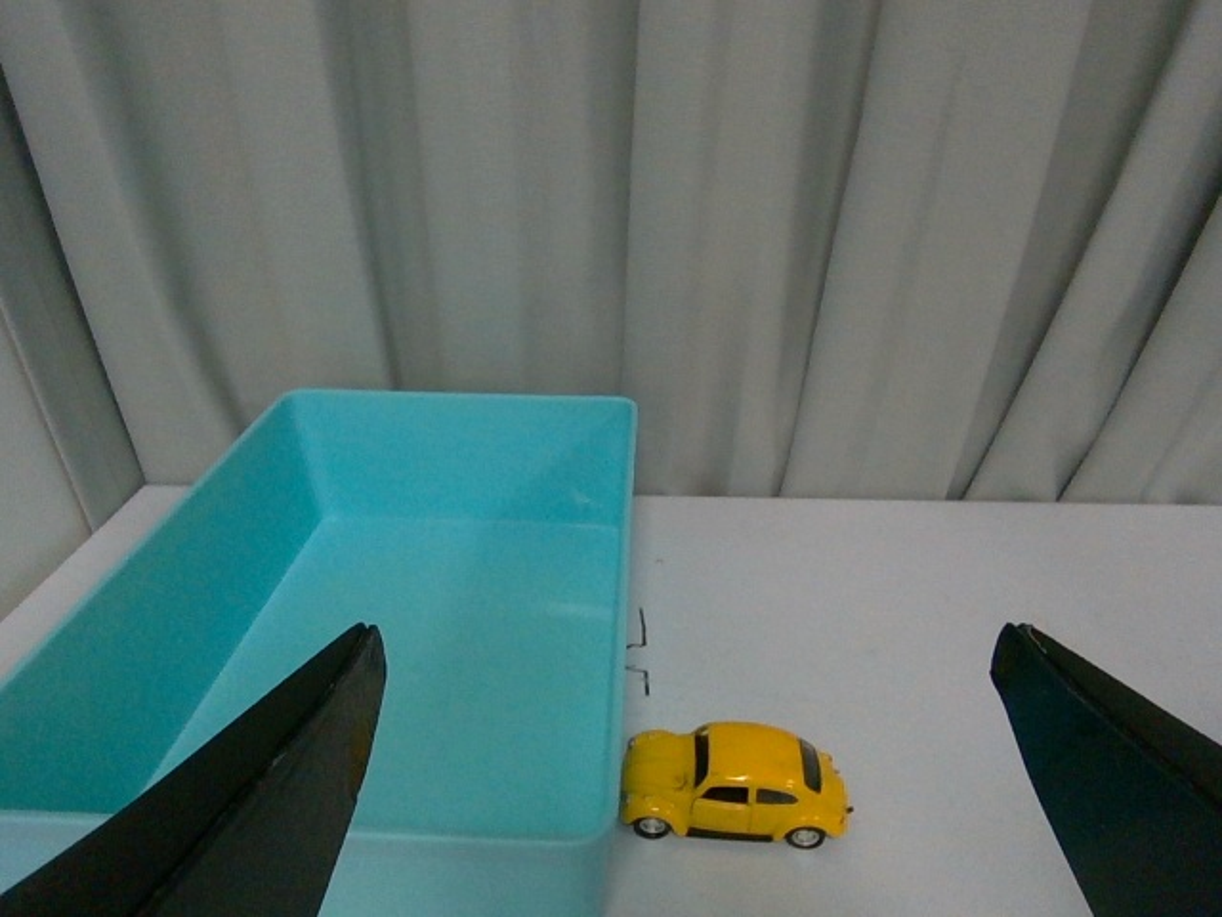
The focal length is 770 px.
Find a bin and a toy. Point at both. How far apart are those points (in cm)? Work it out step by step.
Bin: pixel (478, 660), depth ≈ 44.3 cm
Toy: pixel (736, 780), depth ≈ 33.5 cm
Difference across the image ≈ 13.5 cm
Depth difference = 44.3 - 33.5 = 10.8 cm
Total distance = √(difference across the image² + depth difference²) = √(13.5² + 10.8²) = 17.3 cm
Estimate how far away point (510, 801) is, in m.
0.36
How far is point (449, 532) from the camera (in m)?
0.55
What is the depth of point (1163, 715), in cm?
8.1
